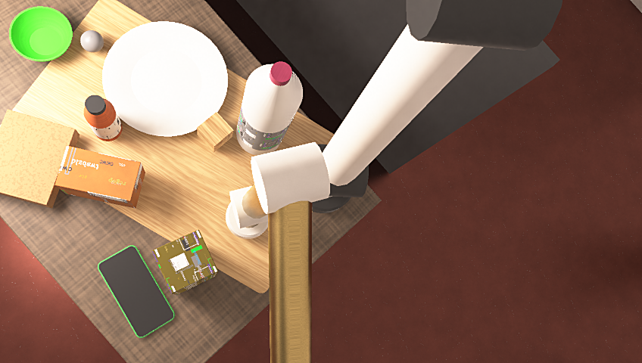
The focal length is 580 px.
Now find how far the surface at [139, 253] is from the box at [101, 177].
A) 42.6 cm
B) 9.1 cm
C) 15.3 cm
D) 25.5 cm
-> C
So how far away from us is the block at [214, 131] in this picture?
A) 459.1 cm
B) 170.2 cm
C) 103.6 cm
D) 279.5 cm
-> C
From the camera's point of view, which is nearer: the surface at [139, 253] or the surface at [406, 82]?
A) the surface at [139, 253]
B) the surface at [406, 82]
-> B
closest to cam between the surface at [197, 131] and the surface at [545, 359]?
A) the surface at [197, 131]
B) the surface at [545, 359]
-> A
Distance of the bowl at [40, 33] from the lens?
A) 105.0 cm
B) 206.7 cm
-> A
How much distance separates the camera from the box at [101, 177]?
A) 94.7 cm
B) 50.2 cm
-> A
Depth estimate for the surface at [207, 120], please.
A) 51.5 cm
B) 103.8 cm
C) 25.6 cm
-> B
